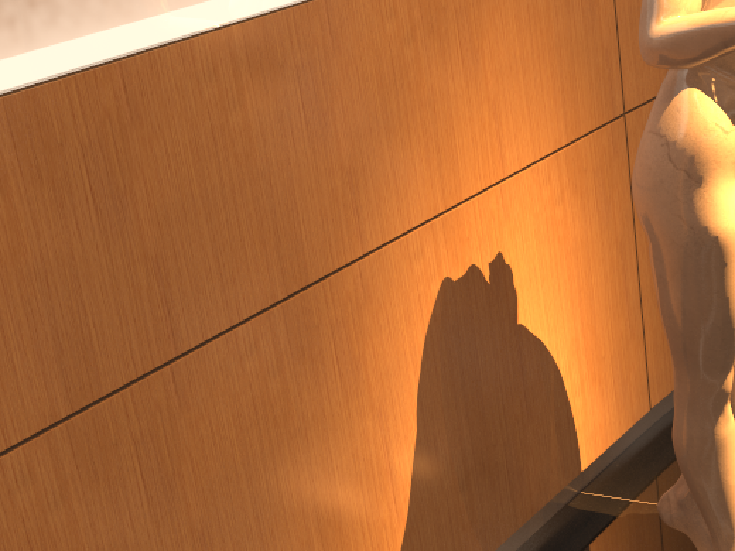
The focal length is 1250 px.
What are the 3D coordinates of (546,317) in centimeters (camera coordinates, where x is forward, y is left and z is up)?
(301, -42, -10)

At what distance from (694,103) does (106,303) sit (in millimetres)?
1099

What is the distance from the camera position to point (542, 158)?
2.93 metres

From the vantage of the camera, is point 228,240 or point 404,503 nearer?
point 228,240

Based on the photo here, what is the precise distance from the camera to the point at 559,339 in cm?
307

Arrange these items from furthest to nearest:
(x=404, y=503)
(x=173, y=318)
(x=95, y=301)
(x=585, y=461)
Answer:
(x=585, y=461) → (x=404, y=503) → (x=173, y=318) → (x=95, y=301)

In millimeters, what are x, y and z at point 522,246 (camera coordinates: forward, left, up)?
(2896, -353, 68)

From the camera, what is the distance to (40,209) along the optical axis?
6.08 ft

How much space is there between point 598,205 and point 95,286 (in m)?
1.56

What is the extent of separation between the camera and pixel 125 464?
6.72 ft

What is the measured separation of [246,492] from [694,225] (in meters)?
0.94

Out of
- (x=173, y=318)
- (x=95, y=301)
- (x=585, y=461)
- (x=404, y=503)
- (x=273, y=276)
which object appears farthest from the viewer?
(x=585, y=461)

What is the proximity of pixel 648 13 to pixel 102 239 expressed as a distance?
104 cm

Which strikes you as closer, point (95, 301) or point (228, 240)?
point (95, 301)

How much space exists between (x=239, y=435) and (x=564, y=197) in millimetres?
1138

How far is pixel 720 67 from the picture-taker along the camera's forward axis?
7.46ft

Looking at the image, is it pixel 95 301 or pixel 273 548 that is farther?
pixel 273 548

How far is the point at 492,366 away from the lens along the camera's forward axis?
286cm

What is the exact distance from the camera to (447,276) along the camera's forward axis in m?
2.68

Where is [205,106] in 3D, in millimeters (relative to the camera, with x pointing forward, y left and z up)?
(2086, 272, 284)

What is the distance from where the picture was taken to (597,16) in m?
3.04

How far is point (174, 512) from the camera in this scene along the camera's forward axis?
2149mm

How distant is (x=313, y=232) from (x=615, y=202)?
1.14 m
